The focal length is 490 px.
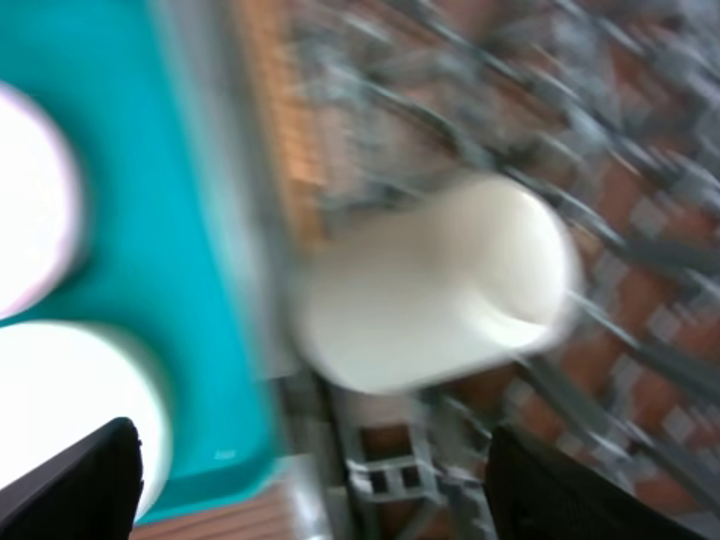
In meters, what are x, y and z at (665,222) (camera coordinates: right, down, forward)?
(0.148, -0.023, 0.252)

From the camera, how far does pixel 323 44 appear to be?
23.7 cm

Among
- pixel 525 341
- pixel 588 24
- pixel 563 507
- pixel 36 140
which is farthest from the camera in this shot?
pixel 588 24

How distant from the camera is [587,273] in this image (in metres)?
0.26

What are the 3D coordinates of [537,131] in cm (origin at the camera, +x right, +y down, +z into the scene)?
(8.6, -6.8, 24.6)

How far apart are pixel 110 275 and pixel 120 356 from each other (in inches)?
2.36

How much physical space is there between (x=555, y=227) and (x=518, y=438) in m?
0.09

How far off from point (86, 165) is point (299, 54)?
0.429 ft

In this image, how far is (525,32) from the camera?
0.773 ft

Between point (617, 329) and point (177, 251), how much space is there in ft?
0.78

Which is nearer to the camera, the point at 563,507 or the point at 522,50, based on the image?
the point at 563,507

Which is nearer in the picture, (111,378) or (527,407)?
(111,378)

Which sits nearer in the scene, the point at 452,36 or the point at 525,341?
the point at 525,341

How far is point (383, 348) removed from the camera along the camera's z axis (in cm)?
16.1

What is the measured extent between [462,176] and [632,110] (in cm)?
8.2

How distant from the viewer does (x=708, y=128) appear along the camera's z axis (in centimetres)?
23.9

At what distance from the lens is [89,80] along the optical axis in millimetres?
246

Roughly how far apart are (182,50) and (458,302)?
19.3 centimetres

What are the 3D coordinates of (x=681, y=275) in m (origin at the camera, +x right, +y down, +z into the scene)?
(0.158, 0.003, 0.256)

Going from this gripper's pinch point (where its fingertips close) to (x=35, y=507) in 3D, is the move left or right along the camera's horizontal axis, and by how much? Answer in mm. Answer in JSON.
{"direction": "left", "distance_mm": 32}

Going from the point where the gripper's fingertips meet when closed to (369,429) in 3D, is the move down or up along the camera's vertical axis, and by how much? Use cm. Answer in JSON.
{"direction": "down", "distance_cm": 5.6}

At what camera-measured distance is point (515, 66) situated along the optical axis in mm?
239

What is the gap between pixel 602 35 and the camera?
0.773 ft

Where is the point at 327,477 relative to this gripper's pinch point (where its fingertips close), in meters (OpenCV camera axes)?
(-0.003, 0.047, 0.096)

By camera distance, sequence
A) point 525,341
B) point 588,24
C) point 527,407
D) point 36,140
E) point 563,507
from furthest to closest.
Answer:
point 527,407
point 588,24
point 36,140
point 525,341
point 563,507

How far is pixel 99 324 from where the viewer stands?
0.878 ft

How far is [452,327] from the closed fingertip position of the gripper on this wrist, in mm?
67
